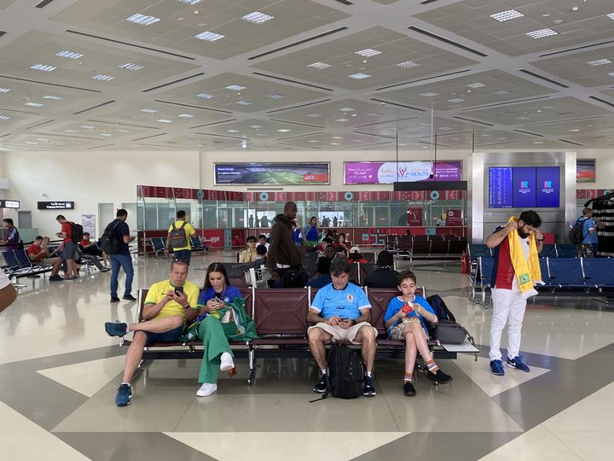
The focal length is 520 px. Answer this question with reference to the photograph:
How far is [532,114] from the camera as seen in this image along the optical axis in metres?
18.6

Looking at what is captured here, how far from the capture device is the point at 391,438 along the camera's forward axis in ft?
11.8

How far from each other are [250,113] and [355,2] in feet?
34.0

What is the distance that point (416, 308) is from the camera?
489 centimetres

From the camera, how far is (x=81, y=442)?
3.55 meters

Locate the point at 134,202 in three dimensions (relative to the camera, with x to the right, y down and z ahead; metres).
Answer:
(-9.50, -1.53, 28.70)

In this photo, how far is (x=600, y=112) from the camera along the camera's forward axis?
18.1 metres

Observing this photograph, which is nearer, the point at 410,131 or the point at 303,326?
the point at 303,326

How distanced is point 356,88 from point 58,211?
2090 cm

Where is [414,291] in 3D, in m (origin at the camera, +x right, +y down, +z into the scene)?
(1.03, 0.59, 5.04)

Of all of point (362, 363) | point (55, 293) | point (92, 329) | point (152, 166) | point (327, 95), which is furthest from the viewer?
point (152, 166)

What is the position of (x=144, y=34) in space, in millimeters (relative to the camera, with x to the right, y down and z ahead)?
(-3093, -3726, 9930)

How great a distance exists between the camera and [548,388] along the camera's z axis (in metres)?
4.66

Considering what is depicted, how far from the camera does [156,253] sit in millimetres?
21375

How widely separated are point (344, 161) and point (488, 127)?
9667mm

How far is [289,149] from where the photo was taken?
2875 cm

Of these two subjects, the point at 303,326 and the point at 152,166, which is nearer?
the point at 303,326

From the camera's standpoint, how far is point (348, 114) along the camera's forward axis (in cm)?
1852

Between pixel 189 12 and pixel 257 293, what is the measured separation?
5.78m

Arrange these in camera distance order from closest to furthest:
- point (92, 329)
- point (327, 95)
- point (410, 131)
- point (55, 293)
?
point (92, 329)
point (55, 293)
point (327, 95)
point (410, 131)

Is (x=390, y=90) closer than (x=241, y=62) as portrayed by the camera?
No

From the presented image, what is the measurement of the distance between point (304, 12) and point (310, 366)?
6.25 metres

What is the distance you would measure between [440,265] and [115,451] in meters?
15.3
